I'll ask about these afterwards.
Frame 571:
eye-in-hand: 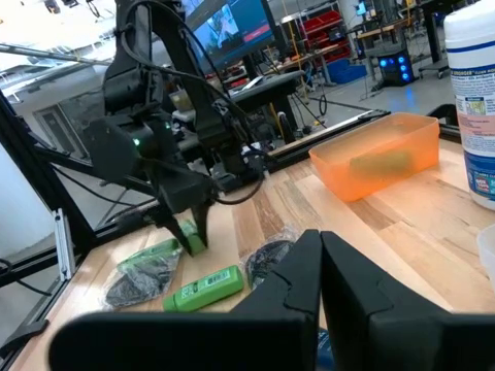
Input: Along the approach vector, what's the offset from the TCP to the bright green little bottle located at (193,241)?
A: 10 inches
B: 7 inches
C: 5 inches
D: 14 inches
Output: D
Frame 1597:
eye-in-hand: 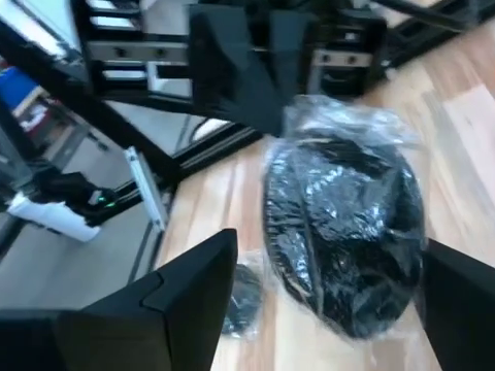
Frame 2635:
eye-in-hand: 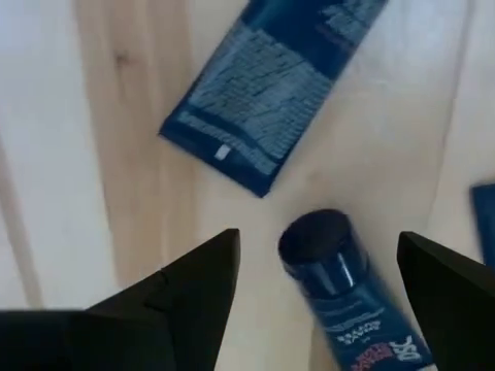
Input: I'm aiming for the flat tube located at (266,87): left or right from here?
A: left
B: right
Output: A
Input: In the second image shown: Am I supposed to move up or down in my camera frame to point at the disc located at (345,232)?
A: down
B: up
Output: B
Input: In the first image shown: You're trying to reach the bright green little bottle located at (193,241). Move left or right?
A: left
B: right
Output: A
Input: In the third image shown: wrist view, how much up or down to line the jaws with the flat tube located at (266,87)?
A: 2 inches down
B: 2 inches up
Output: B
